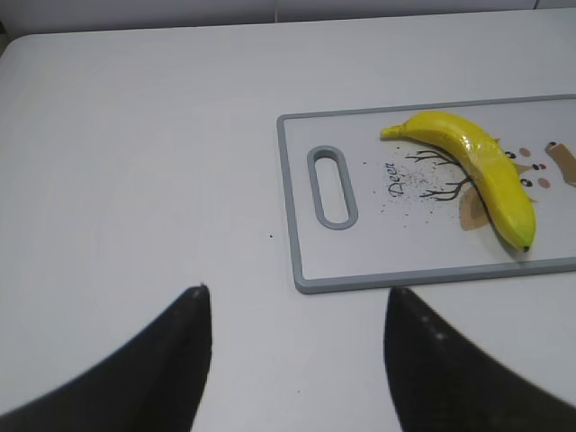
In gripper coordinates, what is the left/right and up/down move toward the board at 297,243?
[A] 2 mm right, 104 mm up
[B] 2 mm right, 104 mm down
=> [B]
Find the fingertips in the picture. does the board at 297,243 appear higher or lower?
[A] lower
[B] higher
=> [B]
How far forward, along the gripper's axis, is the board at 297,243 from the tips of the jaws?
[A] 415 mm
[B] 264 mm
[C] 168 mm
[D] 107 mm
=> [B]
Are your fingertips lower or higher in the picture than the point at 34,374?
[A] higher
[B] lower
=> [A]
